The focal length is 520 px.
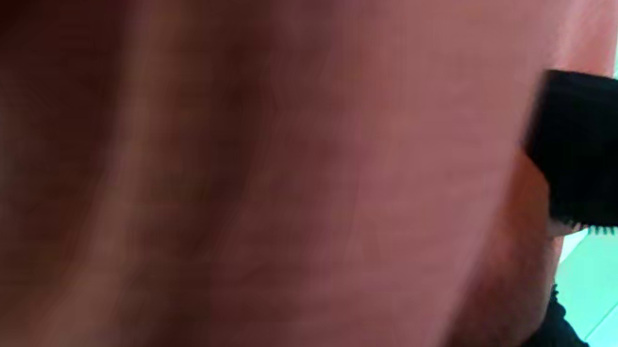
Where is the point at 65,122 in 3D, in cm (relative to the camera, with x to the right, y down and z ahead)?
(-3.3, -0.7, 8.1)

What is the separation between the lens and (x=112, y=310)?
0.232 ft

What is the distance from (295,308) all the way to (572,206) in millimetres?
44

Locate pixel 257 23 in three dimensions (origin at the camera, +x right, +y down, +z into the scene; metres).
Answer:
(-0.006, -0.018, 0.064)

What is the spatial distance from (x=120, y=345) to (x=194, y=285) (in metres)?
0.012

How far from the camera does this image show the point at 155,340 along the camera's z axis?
6.8 cm

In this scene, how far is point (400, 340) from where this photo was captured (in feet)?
0.219

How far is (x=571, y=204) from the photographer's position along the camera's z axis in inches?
2.90

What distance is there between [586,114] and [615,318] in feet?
1.361

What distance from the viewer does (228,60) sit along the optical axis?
0.213ft

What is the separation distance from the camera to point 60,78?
82mm

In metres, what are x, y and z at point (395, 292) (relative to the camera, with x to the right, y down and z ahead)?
(0.011, 0.016, 0.066)

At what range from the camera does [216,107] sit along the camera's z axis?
0.066 meters

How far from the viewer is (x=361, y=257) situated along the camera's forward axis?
6.5 centimetres

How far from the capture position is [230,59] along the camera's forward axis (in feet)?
0.213
